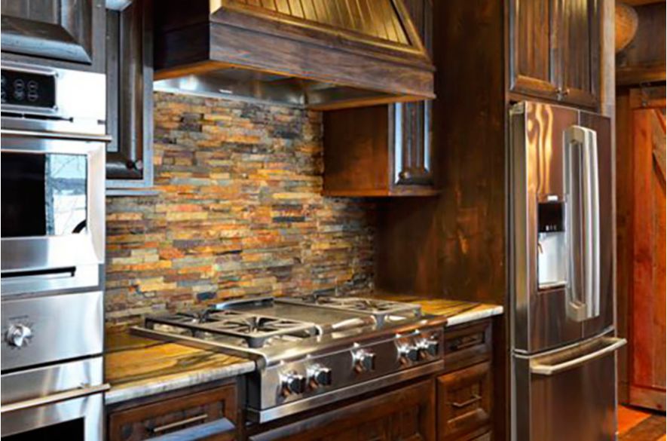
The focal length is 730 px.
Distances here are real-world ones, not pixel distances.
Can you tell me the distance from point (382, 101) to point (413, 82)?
169mm

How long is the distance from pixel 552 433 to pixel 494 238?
0.89m

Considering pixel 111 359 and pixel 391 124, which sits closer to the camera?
pixel 111 359

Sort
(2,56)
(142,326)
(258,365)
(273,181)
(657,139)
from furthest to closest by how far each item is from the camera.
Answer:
(657,139) → (273,181) → (142,326) → (258,365) → (2,56)

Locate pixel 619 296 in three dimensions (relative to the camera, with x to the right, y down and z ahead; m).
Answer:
(1.95, 0.52, 4.99)

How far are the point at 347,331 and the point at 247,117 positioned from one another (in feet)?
3.41

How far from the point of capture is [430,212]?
339cm

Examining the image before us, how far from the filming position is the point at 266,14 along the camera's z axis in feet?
7.69

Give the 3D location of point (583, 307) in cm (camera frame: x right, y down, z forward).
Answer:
(114, 40, 335)

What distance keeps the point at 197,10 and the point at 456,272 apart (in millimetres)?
1689

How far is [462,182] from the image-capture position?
10.8ft

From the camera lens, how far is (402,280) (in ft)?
11.5

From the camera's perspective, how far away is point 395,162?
3.17 m

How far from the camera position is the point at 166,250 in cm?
273

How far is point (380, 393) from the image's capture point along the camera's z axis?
2.53 meters

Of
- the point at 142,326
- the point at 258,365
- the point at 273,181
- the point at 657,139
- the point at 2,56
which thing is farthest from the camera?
the point at 657,139

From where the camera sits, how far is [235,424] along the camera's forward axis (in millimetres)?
2076

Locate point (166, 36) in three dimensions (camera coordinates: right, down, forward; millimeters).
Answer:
(-527, -582, 2322)

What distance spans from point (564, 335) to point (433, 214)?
2.60ft

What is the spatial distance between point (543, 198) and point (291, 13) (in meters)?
1.42

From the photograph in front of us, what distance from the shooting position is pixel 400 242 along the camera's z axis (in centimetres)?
352

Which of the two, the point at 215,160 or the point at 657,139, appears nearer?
the point at 215,160
